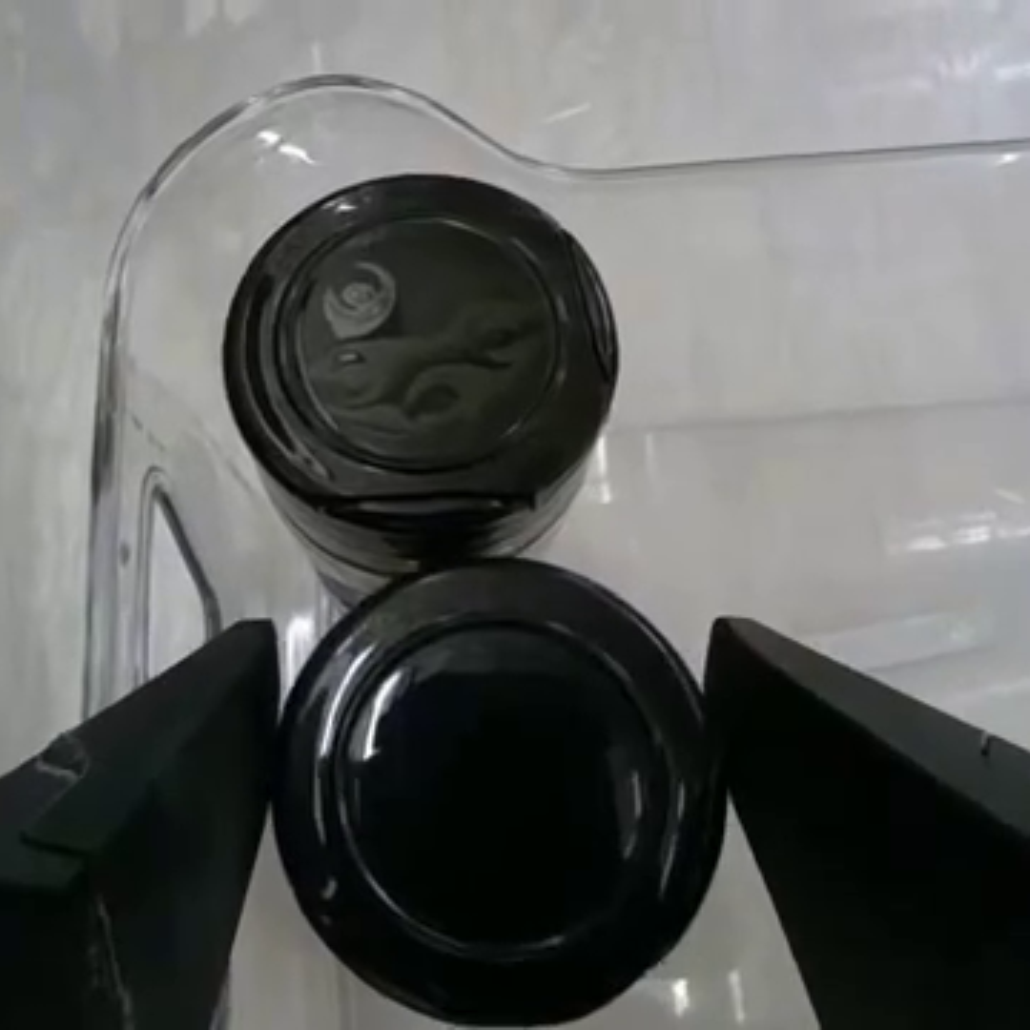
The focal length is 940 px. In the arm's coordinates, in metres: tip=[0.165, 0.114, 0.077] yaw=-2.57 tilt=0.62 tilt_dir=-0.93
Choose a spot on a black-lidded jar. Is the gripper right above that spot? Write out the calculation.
Black-lidded jar: at (490, 751)
Where the gripper would land: (516, 675)
Gap right in the image ≈ -0.003 m
Gap up in the image ≈ -0.009 m
Image right, in the arm's axes = (cos(yaw), sin(yaw)) = (cos(-2.57), sin(-2.57)) = (-0.841, -0.541)
Image up, in the arm's axes = (-sin(yaw), cos(yaw)) = (0.541, -0.841)
Move = gap right * image right + gap up * image up = -0.003 * (-0.841, -0.541) + (-0.009) * (0.541, -0.841) = (-0.002, 0.009) m
Goal = tip + move = (0.165, 0.114) + (-0.002, 0.009) = (0.163, 0.123) m
Length of the move = sqrt((-0.002)^2 + 0.009^2) = 0.009 m
Lined up (within 0.02 m)? 0.009 < 0.02, so yes
